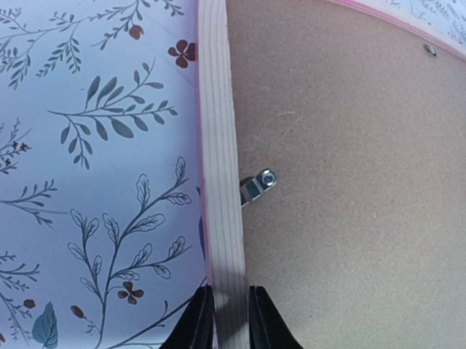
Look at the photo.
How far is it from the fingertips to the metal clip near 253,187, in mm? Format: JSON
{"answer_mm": 50}
